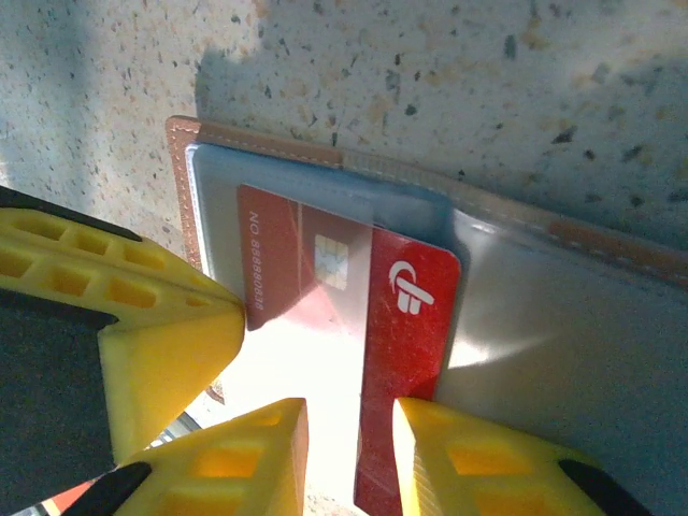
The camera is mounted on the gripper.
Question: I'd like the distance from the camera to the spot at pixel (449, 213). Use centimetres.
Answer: 7.1 cm

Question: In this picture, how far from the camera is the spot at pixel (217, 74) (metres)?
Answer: 0.103 m

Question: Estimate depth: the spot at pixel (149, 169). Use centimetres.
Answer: 14.2 cm

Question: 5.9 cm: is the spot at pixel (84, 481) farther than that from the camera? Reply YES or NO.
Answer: YES

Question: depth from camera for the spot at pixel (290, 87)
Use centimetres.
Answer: 9.1 cm

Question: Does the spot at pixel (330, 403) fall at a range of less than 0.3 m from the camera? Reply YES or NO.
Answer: YES

